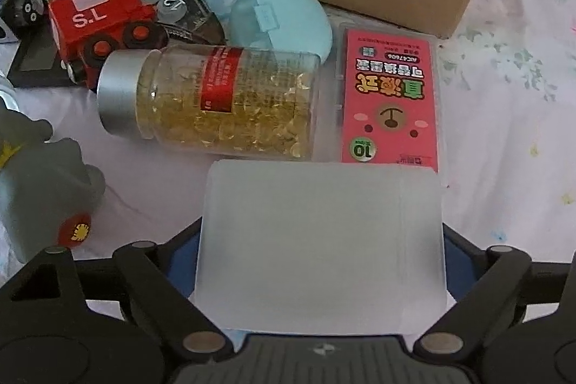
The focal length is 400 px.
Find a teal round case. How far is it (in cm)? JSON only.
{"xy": [278, 22], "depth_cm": 19.1}
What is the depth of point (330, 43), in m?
0.198
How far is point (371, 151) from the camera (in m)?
0.177
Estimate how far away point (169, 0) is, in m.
0.204
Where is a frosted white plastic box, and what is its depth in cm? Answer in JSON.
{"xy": [322, 237], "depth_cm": 11.6}
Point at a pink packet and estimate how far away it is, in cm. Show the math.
Pixel: (388, 96)
Endpoints: (343, 97), (434, 100)
Size in the image = √((434 − 343)² + (100 − 97)²) = 91 px
Real size ≈ 4.5 cm
Depth = focal length × real size / size in the image = 400 × 4.5 / 91 = 19.8 cm
